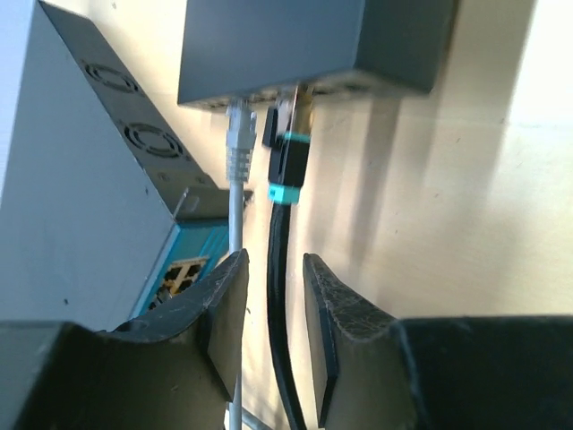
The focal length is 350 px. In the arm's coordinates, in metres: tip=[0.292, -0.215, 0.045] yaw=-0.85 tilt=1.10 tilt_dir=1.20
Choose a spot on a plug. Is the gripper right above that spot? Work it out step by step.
Plug: pixel (288, 166)
Where the gripper would land: (315, 254)
Offset right in the image ≈ 0.027 m (measured in the arm's xy plane; from this camera angle, the point appears left of the landing spot)
Offset up in the image ≈ 0.034 m
Image right, in the arm's axes = (cos(yaw), sin(yaw)) = (cos(-0.85), sin(-0.85)) = (0.660, -0.751)
Image up, in the arm's axes = (-sin(yaw), cos(yaw)) = (0.751, 0.660)
Move = offset right * image right + offset up * image up = 0.027 * (0.660, -0.751) + 0.034 * (0.751, 0.660) = (0.043, 0.002) m
Goal = tip + move = (0.292, -0.215) + (0.043, 0.002) = (0.335, -0.213) m
Distance to move = sqrt(0.043^2 + 0.002^2) = 0.043 m
Lined up (within 0.02 m)? 0.043 >= 0.02, so no
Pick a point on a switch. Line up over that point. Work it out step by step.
Switch: pixel (304, 41)
Where the gripper would land: (315, 254)
Offset right in the image ≈ 0.041 m (measured in the arm's xy plane; from this camera angle, the point appears left of the landing spot)
Offset up in the image ≈ 0.066 m
Image right, in the arm's axes = (cos(yaw), sin(yaw)) = (cos(-0.85), sin(-0.85)) = (0.660, -0.751)
Image up, in the arm's axes = (-sin(yaw), cos(yaw)) = (0.751, 0.660)
Move = offset right * image right + offset up * image up = 0.041 * (0.660, -0.751) + 0.066 * (0.751, 0.660) = (0.077, 0.013) m
Goal = tip + move = (0.292, -0.215) + (0.077, 0.013) = (0.369, -0.202) m
Distance to move = sqrt(0.077^2 + 0.013^2) = 0.078 m
Lined up to begin with (within 0.02 m)? 0.078 >= 0.02, so no
